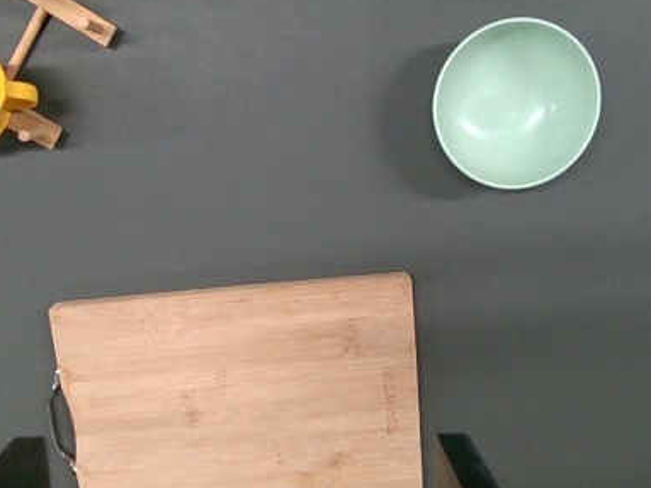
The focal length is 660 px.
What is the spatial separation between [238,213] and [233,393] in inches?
6.61

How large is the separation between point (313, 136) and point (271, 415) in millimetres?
261

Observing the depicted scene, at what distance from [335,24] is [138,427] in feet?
1.340

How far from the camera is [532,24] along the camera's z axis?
53.5 cm

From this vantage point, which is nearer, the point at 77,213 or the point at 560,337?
the point at 77,213

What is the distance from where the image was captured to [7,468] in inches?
5.09

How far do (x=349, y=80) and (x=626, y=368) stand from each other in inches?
14.89

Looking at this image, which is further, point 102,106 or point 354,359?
point 354,359

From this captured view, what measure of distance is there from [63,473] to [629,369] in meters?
0.555

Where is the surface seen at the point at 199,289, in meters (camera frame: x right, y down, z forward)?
(-0.115, 0.042, 0.597)

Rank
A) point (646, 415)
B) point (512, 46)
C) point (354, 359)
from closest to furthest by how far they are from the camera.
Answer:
point (512, 46) → point (354, 359) → point (646, 415)

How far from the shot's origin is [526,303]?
2.049 ft

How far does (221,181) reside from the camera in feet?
1.911

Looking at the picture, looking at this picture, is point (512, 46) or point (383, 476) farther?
point (383, 476)

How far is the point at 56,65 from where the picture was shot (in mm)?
551

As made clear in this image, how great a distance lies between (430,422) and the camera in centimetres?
64.5

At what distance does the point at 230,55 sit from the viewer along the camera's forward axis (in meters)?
0.559

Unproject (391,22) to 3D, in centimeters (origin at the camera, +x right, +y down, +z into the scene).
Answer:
(5.6, -18.9, 56.3)

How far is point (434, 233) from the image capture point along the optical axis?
1.984 ft

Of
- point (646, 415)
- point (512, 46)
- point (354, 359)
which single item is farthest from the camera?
point (646, 415)

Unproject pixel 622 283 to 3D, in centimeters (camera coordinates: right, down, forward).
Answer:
(27.4, 3.6, 62.6)

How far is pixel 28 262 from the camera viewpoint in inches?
23.10

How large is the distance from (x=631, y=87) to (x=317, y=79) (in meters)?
0.276
